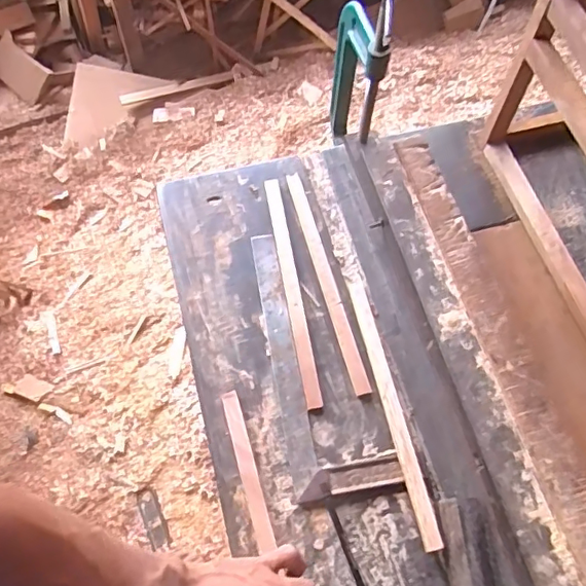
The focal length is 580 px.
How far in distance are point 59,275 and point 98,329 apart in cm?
21.8

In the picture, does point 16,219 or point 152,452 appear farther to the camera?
point 16,219

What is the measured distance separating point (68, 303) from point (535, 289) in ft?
3.741

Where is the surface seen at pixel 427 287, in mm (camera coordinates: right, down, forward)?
(144, -6, 616)

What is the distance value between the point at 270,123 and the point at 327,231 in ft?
3.483

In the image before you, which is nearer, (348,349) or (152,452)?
(348,349)

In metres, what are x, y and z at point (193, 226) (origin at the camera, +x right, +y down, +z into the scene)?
(-0.120, -0.080, 0.696)

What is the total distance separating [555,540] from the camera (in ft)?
1.673

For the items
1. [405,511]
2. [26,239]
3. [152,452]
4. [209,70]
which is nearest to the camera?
[405,511]

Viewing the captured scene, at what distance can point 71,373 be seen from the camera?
133.9 centimetres

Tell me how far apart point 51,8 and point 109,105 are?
316 millimetres

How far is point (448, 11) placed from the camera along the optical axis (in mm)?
1864

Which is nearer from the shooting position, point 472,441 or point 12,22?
point 472,441

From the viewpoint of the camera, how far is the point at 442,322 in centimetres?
59.7

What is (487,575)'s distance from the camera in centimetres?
53.5

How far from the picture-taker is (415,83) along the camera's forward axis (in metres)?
1.700

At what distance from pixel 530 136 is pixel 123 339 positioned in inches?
39.48

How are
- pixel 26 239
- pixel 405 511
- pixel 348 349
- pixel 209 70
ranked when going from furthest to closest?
pixel 209 70 → pixel 26 239 → pixel 348 349 → pixel 405 511

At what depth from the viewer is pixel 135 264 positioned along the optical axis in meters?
1.487

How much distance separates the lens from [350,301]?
25.70 inches

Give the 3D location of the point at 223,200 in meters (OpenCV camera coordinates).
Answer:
(-0.086, -0.114, 0.712)

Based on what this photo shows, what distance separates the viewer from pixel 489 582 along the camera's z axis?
1.742 feet

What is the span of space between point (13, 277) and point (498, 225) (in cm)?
133.0
